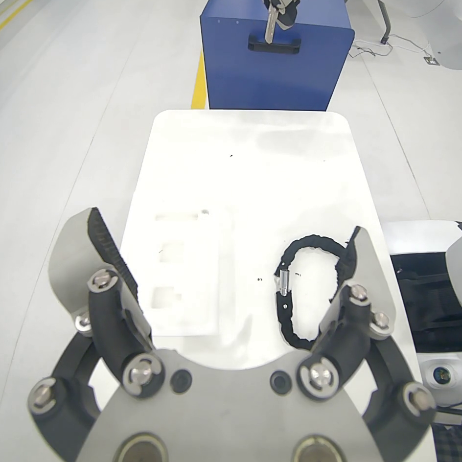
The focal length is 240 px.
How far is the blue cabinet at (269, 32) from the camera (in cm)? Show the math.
Actual size: about 40.7 cm
Endpoints: (201, 31), (354, 34)
Size in pixels = sqrt((354 - 201)^2 + (34 - 31)^2) = 153 px
Depth = focal length * actual size / size in pixels = 240 * 40.7 / 153 = 63.8 cm
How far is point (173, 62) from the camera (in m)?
1.908
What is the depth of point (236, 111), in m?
0.740
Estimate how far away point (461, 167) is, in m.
1.443
